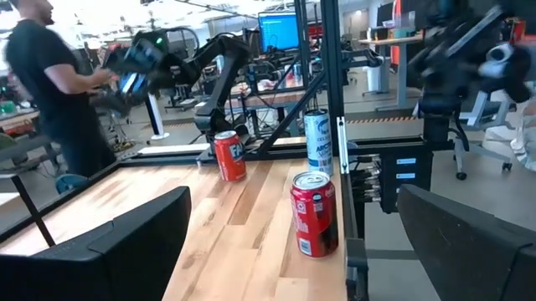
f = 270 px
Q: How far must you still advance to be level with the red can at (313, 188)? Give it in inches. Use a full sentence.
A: Along the gripper's pointing direction, the red can at (313, 188) lies ahead of the fingertips by 9.5 in.
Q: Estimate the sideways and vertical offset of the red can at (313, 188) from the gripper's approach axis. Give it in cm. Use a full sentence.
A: To center the red can at (313, 188) on the tool axis, the gripper moves 5.0 cm to the right and 12.0 cm down.
